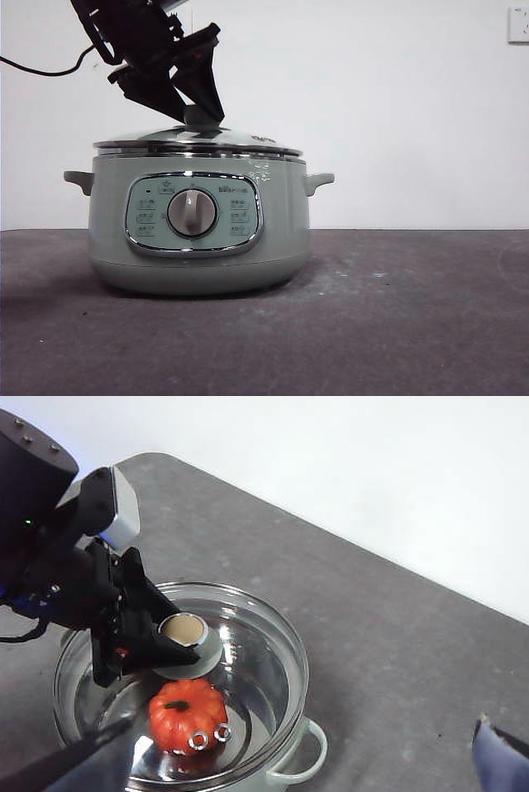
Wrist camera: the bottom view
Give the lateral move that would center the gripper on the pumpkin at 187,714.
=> 117 millimetres left
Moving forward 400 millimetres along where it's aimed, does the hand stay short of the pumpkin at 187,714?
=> no
